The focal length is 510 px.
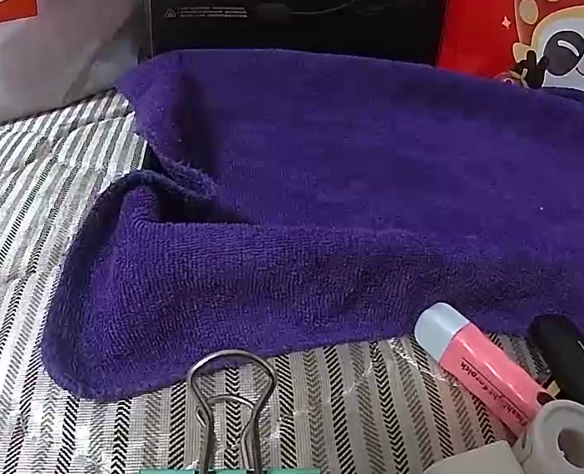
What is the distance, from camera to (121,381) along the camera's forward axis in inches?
5.39

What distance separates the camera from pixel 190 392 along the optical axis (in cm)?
14.1

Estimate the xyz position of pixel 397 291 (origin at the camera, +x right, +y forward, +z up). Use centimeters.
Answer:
(3.3, 15.7, -1.6)

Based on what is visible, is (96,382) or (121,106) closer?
(96,382)

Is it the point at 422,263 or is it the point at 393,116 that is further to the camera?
the point at 393,116

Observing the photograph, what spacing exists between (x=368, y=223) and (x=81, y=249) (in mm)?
118

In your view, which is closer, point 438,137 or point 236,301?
point 236,301

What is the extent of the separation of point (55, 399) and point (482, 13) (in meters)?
0.361

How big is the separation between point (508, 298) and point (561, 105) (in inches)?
9.93

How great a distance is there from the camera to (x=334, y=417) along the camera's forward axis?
0.140 meters

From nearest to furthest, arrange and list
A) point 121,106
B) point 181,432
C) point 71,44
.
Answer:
point 181,432, point 71,44, point 121,106

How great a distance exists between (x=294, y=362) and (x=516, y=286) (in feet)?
0.259

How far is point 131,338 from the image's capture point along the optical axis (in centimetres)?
13.9

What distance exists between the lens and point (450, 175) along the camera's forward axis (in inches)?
10.39

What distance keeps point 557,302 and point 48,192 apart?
22.4 centimetres

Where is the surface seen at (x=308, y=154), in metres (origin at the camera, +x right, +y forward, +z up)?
(0.009, 0.263, 0.043)

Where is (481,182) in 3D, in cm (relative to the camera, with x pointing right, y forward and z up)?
(10.2, 26.5, 3.4)

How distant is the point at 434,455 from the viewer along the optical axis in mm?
132

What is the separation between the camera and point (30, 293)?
171 mm

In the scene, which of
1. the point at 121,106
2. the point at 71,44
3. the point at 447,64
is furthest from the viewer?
the point at 447,64

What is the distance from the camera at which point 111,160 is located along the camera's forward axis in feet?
0.846

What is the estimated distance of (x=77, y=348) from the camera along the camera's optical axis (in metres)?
0.134
